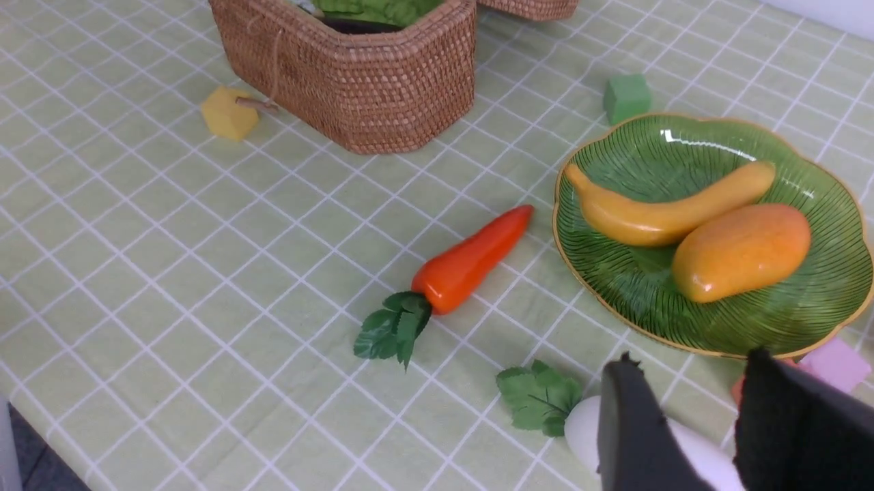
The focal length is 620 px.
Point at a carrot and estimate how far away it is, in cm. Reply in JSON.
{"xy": [447, 278], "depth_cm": 48.3}
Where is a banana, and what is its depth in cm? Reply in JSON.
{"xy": [642, 224], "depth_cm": 49.7}
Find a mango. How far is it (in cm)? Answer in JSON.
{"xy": [741, 253], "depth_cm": 45.3}
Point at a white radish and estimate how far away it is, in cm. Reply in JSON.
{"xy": [711, 462], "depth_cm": 38.7}
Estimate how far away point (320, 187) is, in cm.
58.9
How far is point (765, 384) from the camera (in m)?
0.11
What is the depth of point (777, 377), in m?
0.11
